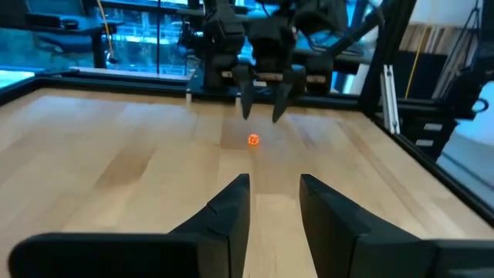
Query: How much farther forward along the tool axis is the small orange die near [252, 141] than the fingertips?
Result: 305 mm
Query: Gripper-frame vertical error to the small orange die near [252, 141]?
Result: down 90 mm
